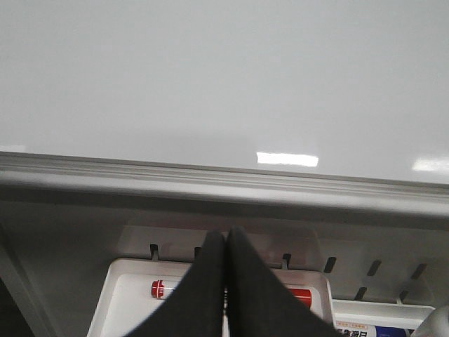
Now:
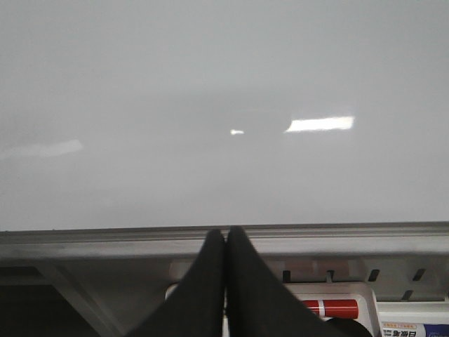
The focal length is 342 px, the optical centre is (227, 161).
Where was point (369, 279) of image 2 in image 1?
[325, 270]
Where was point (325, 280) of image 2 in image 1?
[280, 267]
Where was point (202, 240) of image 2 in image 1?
[161, 177]
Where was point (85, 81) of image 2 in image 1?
out of view
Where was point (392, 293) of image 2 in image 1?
[346, 292]
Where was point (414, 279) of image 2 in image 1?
[368, 273]
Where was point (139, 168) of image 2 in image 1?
[104, 96]
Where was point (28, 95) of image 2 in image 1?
out of view
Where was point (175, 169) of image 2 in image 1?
[142, 101]
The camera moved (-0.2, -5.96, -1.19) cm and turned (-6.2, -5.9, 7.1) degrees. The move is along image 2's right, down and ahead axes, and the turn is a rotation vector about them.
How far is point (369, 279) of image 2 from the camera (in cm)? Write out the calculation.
In image 1: (325, 270)
Lens distortion: small
With the camera's turn undone = (325, 270) rotated by (6.2, 5.9, -7.1) degrees = (372, 219)
Disparity in y = 219 - 279 = -60 px
Pixels from centre = 219 - 161 = 58 px
Depth = (focal length * move down - pixels from centre * move ahead) / disparity = (342 * (-5.96) - 58 * (-1.19)) / (-60) = (-2038.32 - (-69.02)) / (-60) = -1969.3 / (-60) = 32.8 cm
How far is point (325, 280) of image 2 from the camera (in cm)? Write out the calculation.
In image 1: (280, 267)
Lens distortion: small
With the camera's turn undone = (280, 267) rotated by (6.2, 5.9, -7.1) degrees = (325, 220)
Disparity in y = 220 - 280 = -60 px
Pixels from centre = 220 - 161 = 59 px
Depth = (focal length * move down - pixels from centre * move ahead) / disparity = (342 * (-5.96) - 59 * (-1.19)) / (-60) = (-2038.32 - (-70.21)) / (-60) = -1968.11 / (-60) = 32.8 cm
